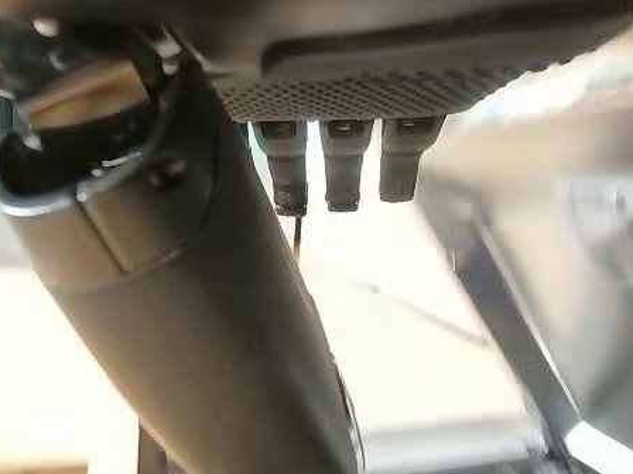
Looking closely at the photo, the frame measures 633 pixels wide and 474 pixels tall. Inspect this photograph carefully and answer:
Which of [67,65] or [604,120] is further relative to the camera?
[604,120]

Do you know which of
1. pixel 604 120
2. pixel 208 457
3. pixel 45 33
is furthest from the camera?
pixel 604 120

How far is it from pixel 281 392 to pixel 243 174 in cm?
4.0

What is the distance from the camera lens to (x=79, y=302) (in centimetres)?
6.3

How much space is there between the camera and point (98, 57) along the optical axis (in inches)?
2.13

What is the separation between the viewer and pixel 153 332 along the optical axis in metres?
0.063

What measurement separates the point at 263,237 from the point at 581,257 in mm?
334

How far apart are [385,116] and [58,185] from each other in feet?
0.215

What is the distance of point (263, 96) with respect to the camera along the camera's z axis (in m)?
0.083

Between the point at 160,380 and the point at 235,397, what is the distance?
0.013 metres

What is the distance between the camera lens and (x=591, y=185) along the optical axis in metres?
0.297

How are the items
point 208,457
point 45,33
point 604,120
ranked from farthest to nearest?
point 604,120 → point 208,457 → point 45,33

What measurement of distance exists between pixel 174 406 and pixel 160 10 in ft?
0.191

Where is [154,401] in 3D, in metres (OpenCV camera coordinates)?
(-0.028, 0.028, 0.069)

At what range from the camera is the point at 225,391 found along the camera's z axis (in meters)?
0.070

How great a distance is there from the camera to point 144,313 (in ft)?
0.203

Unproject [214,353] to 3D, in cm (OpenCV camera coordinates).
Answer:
(-1.6, 1.9, 6.6)

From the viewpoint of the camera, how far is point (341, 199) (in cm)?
16.3

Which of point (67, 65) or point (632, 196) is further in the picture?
point (632, 196)

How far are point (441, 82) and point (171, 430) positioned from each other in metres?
0.078

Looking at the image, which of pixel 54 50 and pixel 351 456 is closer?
pixel 54 50

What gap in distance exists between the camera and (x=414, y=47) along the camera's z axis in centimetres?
6.7

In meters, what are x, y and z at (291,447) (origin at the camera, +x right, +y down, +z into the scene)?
(-0.005, 0.042, 0.081)
